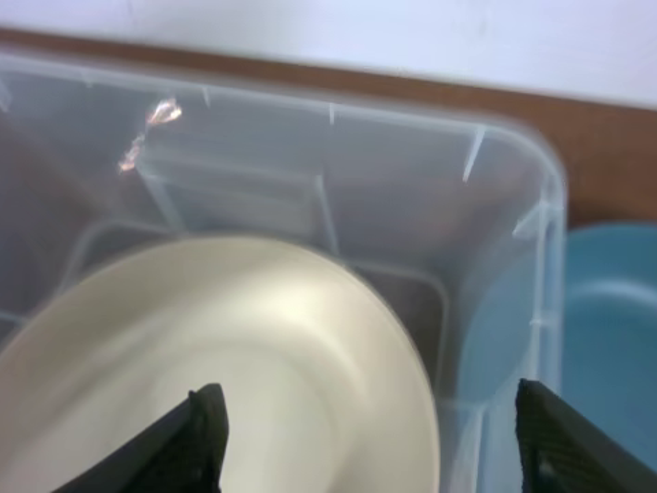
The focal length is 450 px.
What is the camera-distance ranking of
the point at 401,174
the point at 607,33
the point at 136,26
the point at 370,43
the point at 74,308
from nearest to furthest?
the point at 401,174, the point at 74,308, the point at 607,33, the point at 370,43, the point at 136,26

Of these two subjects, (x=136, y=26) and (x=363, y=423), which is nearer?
(x=363, y=423)

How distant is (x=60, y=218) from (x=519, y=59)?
1.083ft

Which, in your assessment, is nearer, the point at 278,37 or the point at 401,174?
the point at 401,174

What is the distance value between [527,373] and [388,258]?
0.147 metres

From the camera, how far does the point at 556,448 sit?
0.219 ft

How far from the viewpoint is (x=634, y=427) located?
23.8 cm

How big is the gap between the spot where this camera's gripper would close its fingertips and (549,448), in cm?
3.9

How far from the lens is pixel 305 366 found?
0.235 meters

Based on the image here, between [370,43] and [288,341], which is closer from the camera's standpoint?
[288,341]

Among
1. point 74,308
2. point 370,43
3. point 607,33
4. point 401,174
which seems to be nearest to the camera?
point 401,174

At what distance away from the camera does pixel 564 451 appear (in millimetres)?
65

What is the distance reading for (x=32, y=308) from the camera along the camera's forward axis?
0.905 ft

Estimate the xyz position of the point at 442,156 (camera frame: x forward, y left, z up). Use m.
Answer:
(0.178, -0.047, 0.037)

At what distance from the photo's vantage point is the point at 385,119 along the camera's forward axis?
169 millimetres

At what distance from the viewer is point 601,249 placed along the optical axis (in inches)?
10.06

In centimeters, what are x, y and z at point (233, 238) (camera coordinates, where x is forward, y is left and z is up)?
(23.3, 4.8, 0.4)

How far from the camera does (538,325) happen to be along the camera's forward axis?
132 mm

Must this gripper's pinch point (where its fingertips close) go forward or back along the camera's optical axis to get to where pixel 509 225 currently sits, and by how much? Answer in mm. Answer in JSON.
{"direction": "forward", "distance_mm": 84}

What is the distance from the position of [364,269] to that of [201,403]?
205 mm

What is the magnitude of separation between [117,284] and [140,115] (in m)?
0.089

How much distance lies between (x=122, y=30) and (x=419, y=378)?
36.4 cm

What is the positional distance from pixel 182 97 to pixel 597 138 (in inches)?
11.47

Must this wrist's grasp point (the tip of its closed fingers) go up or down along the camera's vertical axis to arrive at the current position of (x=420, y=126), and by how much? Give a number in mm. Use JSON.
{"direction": "up", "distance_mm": 80}

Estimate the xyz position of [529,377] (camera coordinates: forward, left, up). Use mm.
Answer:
(130, -61, -40)

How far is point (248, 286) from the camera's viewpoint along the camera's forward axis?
241 mm

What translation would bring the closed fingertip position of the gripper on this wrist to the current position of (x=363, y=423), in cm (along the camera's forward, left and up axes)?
(11.9, -1.0, -5.1)
